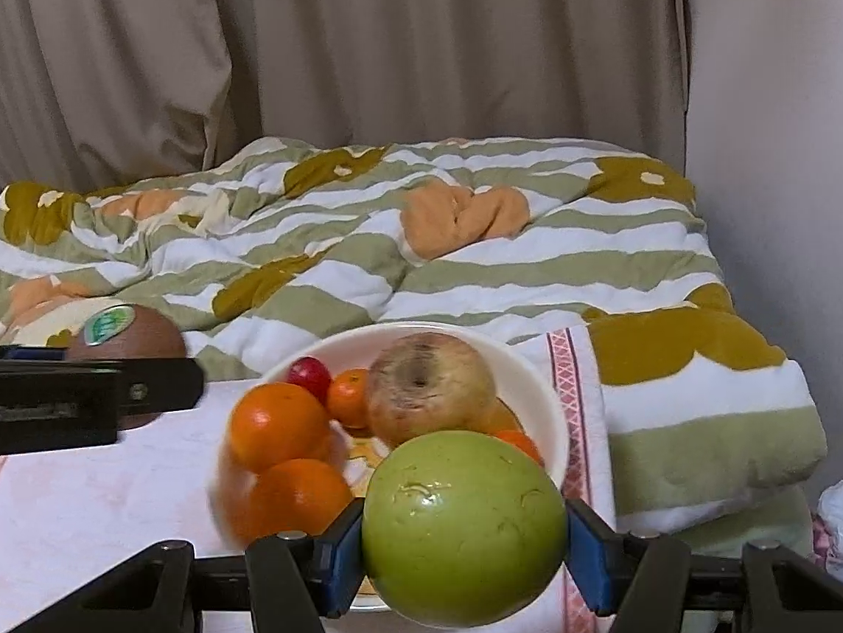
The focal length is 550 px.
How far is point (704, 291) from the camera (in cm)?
63.3
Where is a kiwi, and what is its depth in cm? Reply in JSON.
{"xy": [121, 335], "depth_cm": 17.6}
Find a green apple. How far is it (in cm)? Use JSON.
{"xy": [464, 530], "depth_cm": 10.9}
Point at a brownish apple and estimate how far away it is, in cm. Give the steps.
Position in the image: (431, 386)
Opposite edges: (364, 397), (493, 375)
Span in the image = √((493 - 364)² + (397 - 375)²) = 131 px
Actual span ≈ 6.9 cm
Depth = focal length · actual span / span in the image = 550 · 6.9 / 131 = 29.0 cm
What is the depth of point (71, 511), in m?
0.307
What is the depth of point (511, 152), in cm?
113.3
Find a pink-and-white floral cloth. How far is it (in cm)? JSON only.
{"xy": [88, 508], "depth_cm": 31.0}
